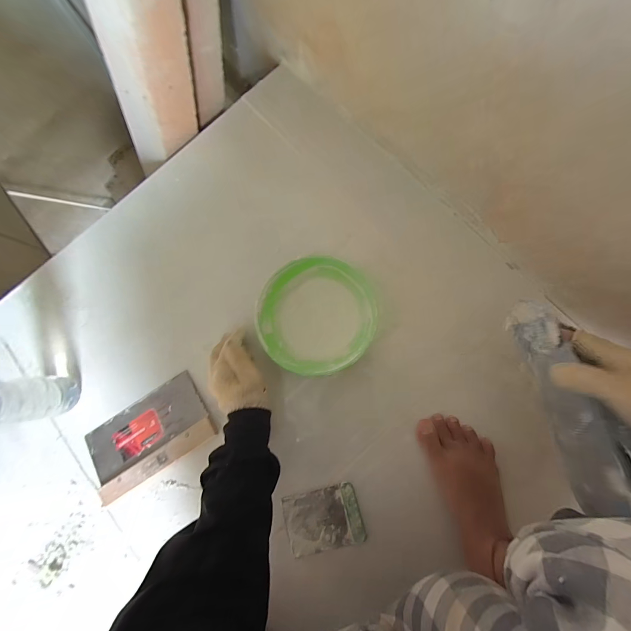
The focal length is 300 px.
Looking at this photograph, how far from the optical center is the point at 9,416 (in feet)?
1.30

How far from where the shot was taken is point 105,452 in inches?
18.85

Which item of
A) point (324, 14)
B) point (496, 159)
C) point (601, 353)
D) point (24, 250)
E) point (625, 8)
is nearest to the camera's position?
point (625, 8)

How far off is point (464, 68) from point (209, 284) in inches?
19.53

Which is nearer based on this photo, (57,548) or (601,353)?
(601,353)

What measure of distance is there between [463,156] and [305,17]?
1.026 ft

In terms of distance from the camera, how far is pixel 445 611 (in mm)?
247

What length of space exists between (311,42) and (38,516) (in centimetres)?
93.1

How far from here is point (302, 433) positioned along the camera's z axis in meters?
0.46

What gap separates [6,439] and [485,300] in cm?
81.7

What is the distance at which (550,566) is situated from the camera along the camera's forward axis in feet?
0.47

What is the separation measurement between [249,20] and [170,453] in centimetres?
77.1

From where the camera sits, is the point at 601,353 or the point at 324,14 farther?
the point at 324,14

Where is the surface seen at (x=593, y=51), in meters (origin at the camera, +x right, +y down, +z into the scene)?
(0.212, -0.202, 0.226)

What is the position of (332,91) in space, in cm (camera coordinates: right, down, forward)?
(2.8, -38.0, 49.9)

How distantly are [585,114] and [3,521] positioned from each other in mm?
963

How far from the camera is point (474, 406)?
473 mm

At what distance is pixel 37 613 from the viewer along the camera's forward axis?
637 mm

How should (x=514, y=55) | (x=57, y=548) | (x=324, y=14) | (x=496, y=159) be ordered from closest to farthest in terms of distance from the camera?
(x=514, y=55), (x=496, y=159), (x=324, y=14), (x=57, y=548)

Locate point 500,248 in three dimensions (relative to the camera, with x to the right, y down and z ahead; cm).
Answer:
(28.2, -10.2, 45.1)

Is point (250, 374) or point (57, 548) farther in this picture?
point (57, 548)

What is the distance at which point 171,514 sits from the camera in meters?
0.45

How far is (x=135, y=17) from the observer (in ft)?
1.24
